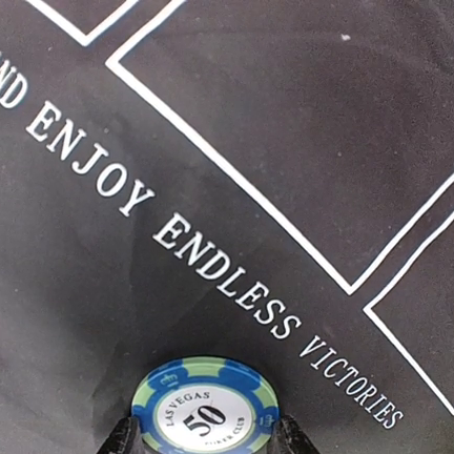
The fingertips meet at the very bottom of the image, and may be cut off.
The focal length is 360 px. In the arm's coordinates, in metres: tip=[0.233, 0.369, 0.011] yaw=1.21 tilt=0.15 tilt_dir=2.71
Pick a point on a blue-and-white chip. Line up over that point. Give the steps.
Blue-and-white chip: pixel (206, 410)
Spot straight below the gripper: (207, 434)
Offset right in the picture: about 0.000 m
Offset up in the picture: about 0.015 m
Picture right, in the arm's axes = (cos(yaw), sin(yaw)) = (cos(1.21), sin(1.21)) = (0.353, 0.936)
Picture up, in the arm's axes = (-sin(yaw), cos(yaw)) = (-0.936, 0.353)
Move = offset right * picture right + offset up * picture up = 0.000 * (0.353, 0.936) + 0.015 * (-0.936, 0.353) = (-0.014, 0.005) m
Goal = tip + move = (0.233, 0.369) + (-0.014, 0.005) = (0.219, 0.374) m
Length of the move = sqrt((-0.014)^2 + 0.005^2) = 0.015 m
Lined up before moving (within 0.02 m)? 0.015 < 0.02, so yes
